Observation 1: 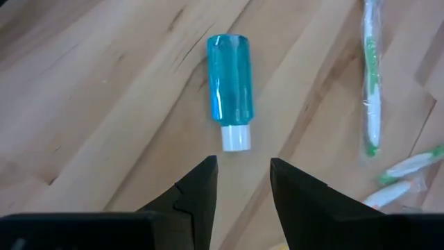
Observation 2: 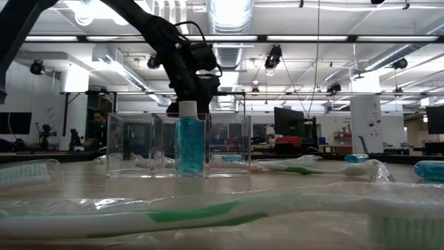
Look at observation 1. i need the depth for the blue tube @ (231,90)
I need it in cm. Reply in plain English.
It's 17.2 centimeters away.
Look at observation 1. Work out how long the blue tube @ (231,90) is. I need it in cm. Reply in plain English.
It's about 8.9 centimeters long.
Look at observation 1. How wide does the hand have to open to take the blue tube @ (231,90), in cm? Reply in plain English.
roughly 3.5 centimeters
